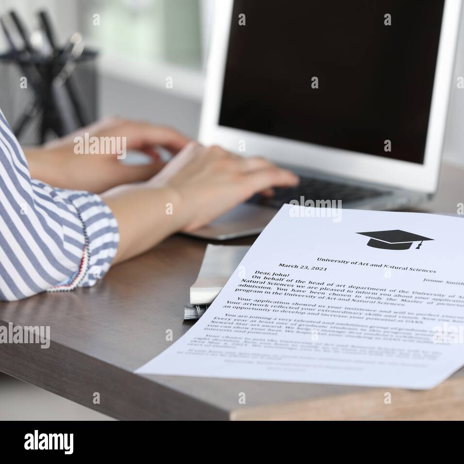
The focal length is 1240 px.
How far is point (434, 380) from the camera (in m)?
0.656
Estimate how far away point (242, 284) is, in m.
0.763
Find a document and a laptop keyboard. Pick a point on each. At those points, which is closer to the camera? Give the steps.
Document: pixel (360, 299), depth ≈ 73.2 cm
Laptop keyboard: pixel (317, 192), depth ≈ 105.1 cm
Compare the depths: 73.2 < 105.1
Closer to the camera: document
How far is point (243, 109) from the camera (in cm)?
116.5
